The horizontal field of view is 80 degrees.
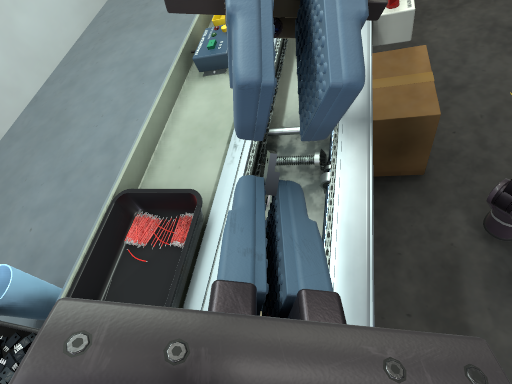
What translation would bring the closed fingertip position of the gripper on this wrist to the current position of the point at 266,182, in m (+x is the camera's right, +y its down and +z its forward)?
(0.001, -0.013, -0.016)

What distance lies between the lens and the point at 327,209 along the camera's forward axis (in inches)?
19.04

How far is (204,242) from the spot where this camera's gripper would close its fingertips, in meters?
0.35

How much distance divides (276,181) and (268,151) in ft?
0.04

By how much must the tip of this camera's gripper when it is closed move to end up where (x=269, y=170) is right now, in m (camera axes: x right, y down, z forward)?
(0.002, -0.017, -0.017)

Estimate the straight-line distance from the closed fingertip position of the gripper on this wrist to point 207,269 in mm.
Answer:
332

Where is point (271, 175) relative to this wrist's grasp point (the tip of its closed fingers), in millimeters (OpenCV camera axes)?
(3, -15, -17)

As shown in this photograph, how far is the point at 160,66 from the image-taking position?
863 mm

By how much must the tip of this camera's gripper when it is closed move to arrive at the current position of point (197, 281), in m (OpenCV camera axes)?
(-0.086, 0.119, 0.302)

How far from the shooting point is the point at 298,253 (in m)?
0.09

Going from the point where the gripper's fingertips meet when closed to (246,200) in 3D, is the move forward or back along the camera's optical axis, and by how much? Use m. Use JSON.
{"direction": "back", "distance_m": 0.026}

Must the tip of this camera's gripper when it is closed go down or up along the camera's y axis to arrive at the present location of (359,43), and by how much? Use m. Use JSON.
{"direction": "up", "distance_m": 0.049}

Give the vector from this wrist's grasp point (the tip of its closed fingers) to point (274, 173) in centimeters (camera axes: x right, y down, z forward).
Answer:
(0.4, -1.6, -1.7)

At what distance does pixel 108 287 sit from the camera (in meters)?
0.48

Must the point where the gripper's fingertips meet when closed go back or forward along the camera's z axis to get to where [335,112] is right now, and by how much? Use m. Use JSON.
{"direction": "back", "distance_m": 0.038}

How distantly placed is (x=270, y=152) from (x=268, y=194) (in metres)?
0.02

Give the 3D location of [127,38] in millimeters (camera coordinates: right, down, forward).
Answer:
(-435, -520, 1026)

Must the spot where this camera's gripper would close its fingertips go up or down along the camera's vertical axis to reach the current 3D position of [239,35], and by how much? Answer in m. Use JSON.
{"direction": "up", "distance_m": 0.050}

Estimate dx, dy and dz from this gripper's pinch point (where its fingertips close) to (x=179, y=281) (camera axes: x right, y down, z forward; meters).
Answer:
(-0.108, 0.114, 0.285)
